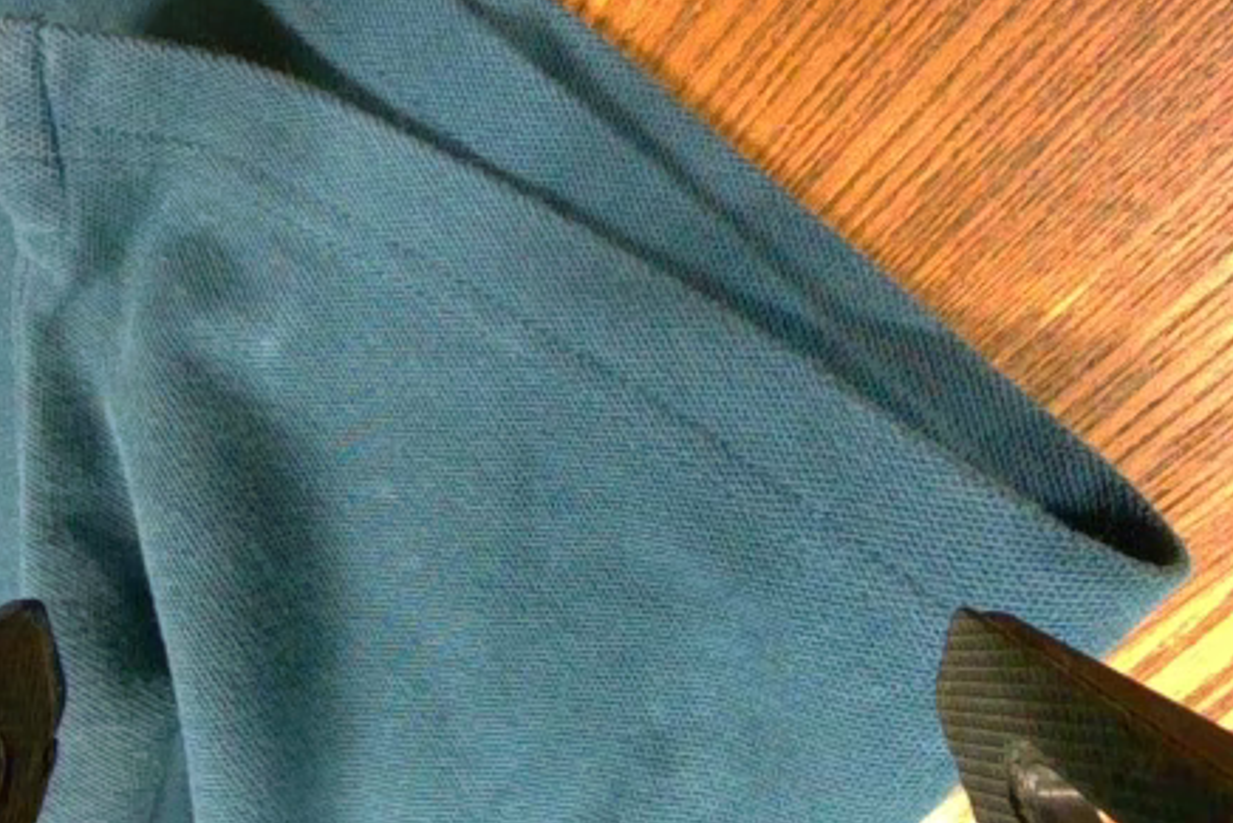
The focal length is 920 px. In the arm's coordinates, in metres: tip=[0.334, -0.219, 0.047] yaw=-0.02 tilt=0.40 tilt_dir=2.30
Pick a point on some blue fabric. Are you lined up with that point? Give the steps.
Blue fabric: at (501, 485)
Where the gripper would land: (618, 483)
Offset right in the picture ≈ -0.019 m
Offset up in the picture ≈ -0.001 m
Picture right, in the arm's axes = (cos(yaw), sin(yaw)) = (cos(-0.02), sin(-0.02)) = (1.000, -0.020)
Picture up, in the arm's axes = (-sin(yaw), cos(yaw)) = (0.020, 1.000)
Move = offset right × picture right + offset up × picture up = -0.019 × (1.000, -0.020) + (-0.001) × (0.020, 1.000) = (-0.019, -0.001) m
Goal = tip + move = (0.334, -0.219) + (-0.019, -0.001) = (0.315, -0.220) m
Length of the move = √((-0.019)² + (-0.001)²) = 0.019 m
Lined up (within 0.02 m)? 0.019 < 0.02, so yes
